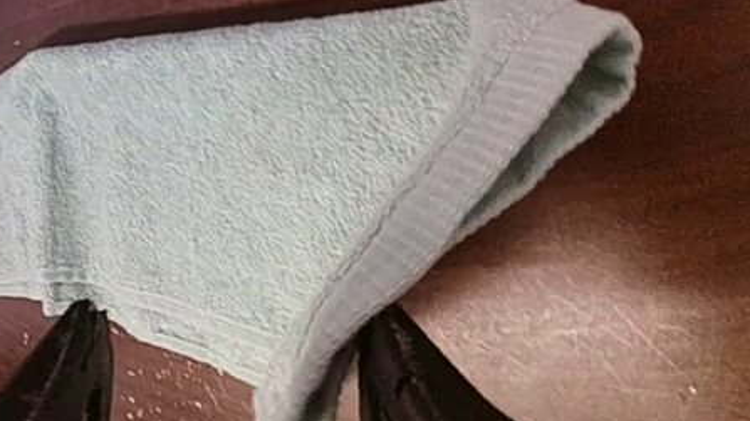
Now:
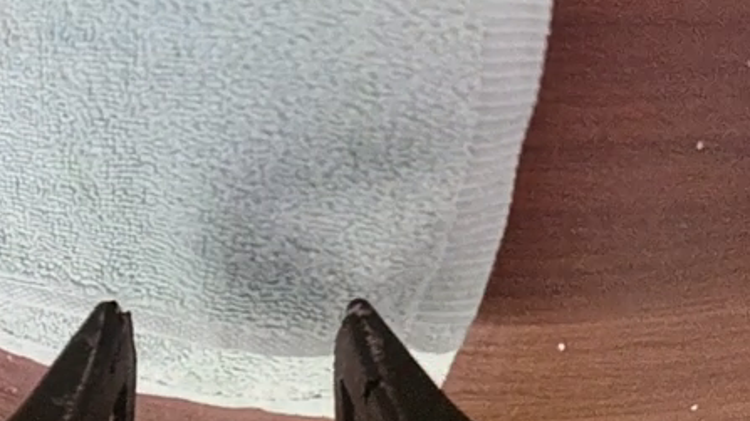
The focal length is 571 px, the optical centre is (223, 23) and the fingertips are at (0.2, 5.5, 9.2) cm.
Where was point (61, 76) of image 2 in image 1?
[313, 200]
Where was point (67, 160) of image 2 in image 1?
[319, 258]
